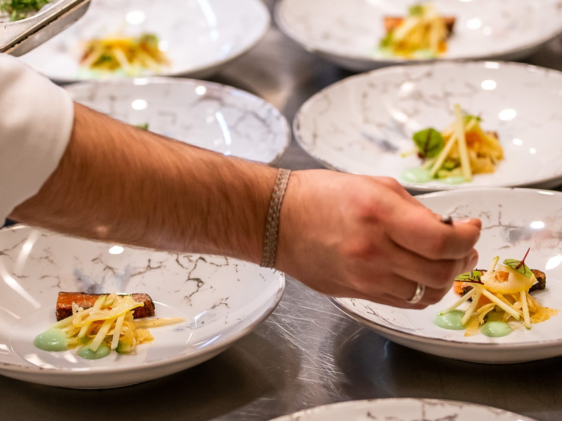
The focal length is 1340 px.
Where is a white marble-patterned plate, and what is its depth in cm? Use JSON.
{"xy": [46, 263], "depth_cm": 100.8}
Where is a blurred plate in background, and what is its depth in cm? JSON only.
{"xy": [486, 90], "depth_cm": 125.0}
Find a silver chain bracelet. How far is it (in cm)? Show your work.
Position in the image: (274, 219)
Opposite edges: (266, 267), (283, 168)
Span in the image = √((283 - 266)² + (267 - 168)²) = 100 px
Real span ≈ 6.3 cm
Depth = focal length · real span / span in the image = 1340 · 6.3 / 100 = 84.4 cm
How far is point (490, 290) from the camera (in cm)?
92.9
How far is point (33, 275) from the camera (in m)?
0.997
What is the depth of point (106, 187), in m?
0.810
